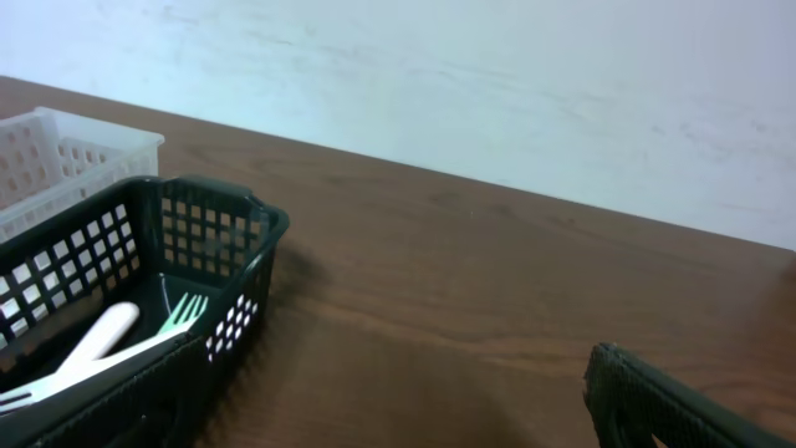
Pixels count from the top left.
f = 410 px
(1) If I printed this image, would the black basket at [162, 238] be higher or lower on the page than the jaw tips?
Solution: higher
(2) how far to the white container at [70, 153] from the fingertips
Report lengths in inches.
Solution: 15.7 inches
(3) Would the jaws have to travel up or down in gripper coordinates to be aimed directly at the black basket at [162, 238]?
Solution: down
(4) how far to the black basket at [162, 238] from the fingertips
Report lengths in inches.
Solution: 11.2 inches
